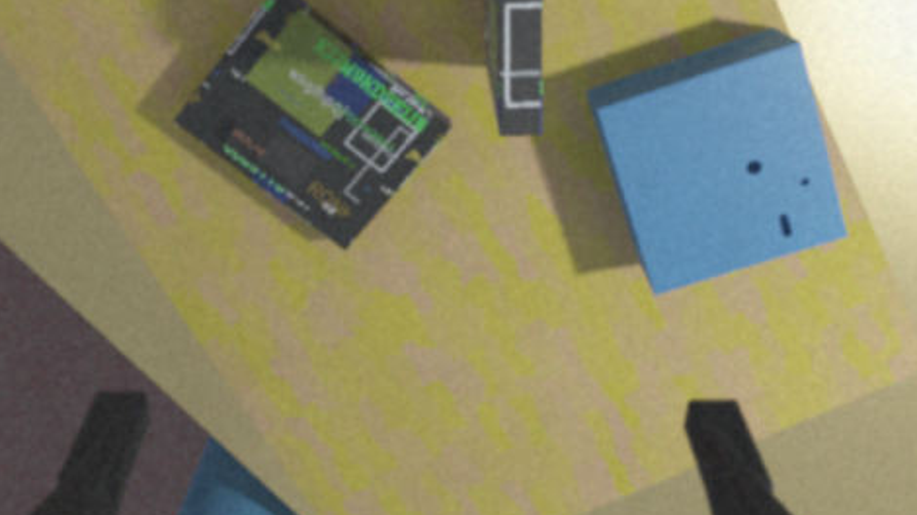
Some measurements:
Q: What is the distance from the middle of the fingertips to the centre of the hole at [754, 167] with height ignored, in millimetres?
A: approximately 184 millimeters
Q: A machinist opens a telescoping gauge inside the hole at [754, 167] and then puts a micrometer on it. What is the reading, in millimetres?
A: approximately 8 millimeters
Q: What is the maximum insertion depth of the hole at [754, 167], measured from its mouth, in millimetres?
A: approximately 10 millimeters
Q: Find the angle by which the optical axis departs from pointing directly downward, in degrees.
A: approximately 24°
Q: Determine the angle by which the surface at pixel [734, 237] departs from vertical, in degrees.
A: approximately 90°
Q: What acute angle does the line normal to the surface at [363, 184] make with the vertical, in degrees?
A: approximately 0°
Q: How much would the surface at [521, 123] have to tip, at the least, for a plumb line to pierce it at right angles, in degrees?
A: approximately 1°
